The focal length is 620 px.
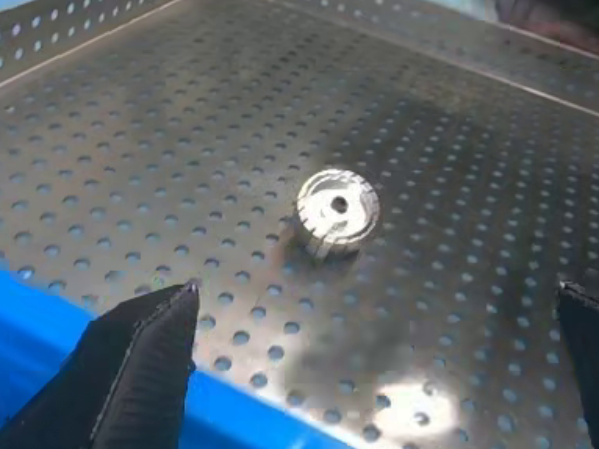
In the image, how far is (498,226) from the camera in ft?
1.05

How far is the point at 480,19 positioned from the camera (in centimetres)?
46.7

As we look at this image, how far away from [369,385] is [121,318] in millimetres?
159

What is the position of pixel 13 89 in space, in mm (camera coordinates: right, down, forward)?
(-157, -74, 339)

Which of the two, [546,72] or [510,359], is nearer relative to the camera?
[510,359]

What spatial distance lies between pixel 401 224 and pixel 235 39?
0.21 m

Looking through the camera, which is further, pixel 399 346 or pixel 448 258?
pixel 448 258

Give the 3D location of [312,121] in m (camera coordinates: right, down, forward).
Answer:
(0.007, -0.061, 0.366)

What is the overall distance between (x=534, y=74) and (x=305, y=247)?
27.7 cm

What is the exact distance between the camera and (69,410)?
0.218ft

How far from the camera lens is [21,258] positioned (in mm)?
244

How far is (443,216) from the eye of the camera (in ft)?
1.04

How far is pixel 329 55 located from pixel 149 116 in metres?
0.16

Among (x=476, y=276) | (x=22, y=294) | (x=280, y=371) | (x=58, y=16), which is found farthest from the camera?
(x=58, y=16)

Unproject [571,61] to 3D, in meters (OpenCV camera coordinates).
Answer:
(0.202, -0.121, 0.453)

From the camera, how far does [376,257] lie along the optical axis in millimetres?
284

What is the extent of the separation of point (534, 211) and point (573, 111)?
0.475ft

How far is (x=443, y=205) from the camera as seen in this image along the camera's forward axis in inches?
12.78

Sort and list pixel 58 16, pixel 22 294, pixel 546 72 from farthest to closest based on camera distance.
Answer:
pixel 546 72, pixel 58 16, pixel 22 294

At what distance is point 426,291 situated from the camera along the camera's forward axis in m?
0.27

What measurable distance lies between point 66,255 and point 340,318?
0.11m

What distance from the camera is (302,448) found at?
141 millimetres

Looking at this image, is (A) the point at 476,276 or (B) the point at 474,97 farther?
(B) the point at 474,97
